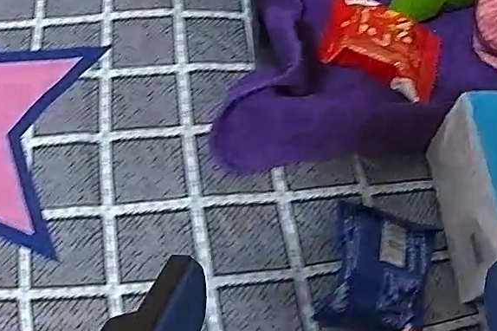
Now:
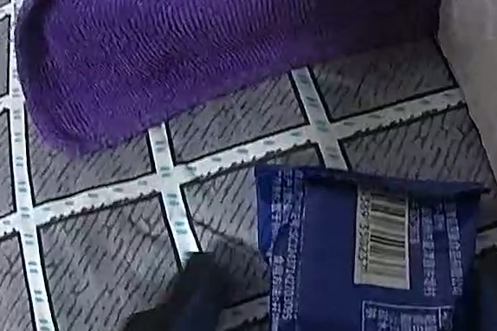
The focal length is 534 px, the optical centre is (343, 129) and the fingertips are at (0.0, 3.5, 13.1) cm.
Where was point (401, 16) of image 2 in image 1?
[412, 141]
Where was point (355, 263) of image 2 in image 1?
[380, 251]
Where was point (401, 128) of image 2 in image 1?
[402, 194]
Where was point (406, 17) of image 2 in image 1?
[414, 142]
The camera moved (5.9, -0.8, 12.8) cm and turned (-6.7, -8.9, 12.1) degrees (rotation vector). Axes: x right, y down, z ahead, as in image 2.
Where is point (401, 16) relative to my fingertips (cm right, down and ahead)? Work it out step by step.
Match in image 1: (412, 141)
Lens distortion: small
Without the rotation = (412, 141) rotated by (6.7, 8.9, -12.1) degrees = (493, 54)
Disparity in x = 493 - 401 = 92 px
Pixels from centre = 493 - 343 = 150 px
Depth = (focal length × move right - pixels from centre × move ahead) / disparity = (534 × 5.9 - 150 × 12.8) / 92 = (3150.6 - 1920) / 92 = 1230.6 / 92 = 13.4 cm
Right of the camera = (x - centre x) × depth / focal length = (401 - 343) × 13.4 / 534 = 1.5 cm
Down from the camera = (y - centre y) × depth / focal length = (16 - 129) × 13.4 / 534 = -2.8 cm
Offset = (right, down, depth) - fingertips = (1.5, -2.8, 13.4) - (0.0, 3.5, 13.1) = (1.5, -6.3, 0.3) cm
Between the fingers? no
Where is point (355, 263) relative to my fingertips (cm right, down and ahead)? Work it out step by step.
Match in image 1: (380, 251)
Lens distortion: small
Without the rotation = (380, 251) rotated by (6.7, 8.9, -12.1) degrees = (482, 170)
Disparity in x = 482 - 355 = 127 px
Pixels from centre = 482 - 343 = 139 px
Depth = (focal length × move right - pixels from centre × move ahead) / disparity = (534 × 5.9 - 139 × 12.8) / 127 = (3150.6 - 1779.2) / 127 = 1371.4 / 127 = 10.8 cm
Right of the camera = (x - centre x) × depth / focal length = (355 - 343) × 10.8 / 534 = 0.2 cm
Down from the camera = (y - centre y) × depth / focal length = (263 - 129) × 10.8 / 534 = 2.7 cm
Offset = (right, down, depth) - fingertips = (0.2, 2.7, 10.8) - (0.0, 3.5, 13.1) = (0.2, -0.8, -2.3) cm
Between the fingers? maybe
